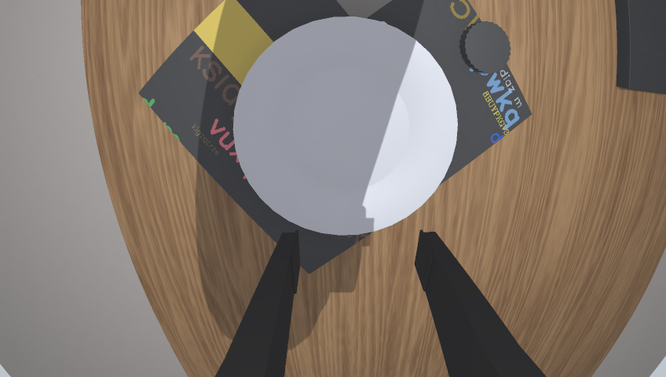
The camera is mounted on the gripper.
Less than 140 millimeters from the camera: is that where the spot at x=336, y=231 is?
no

Give me the depth of the cap at x=484, y=47.
271 millimeters

Estimate depth: the spot at x=617, y=18.
253 millimeters

